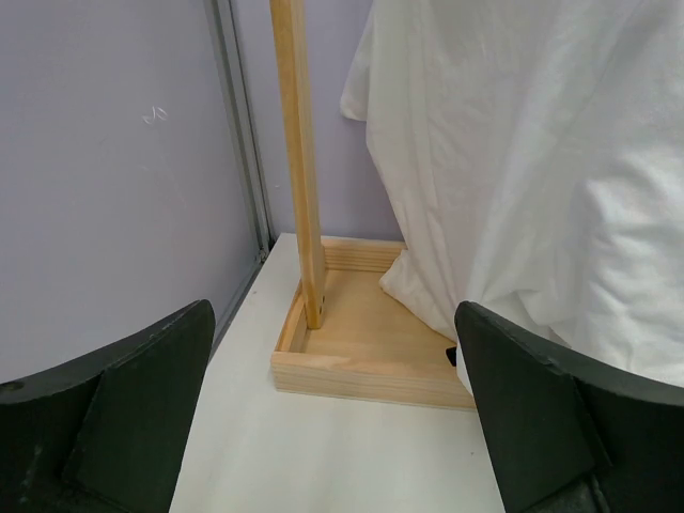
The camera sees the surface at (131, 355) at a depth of 93 mm.
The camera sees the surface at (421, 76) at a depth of 386 mm.
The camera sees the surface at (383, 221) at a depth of 699 mm.
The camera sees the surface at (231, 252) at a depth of 647 mm.
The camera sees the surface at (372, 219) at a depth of 701 mm.
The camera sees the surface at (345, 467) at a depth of 402 mm.
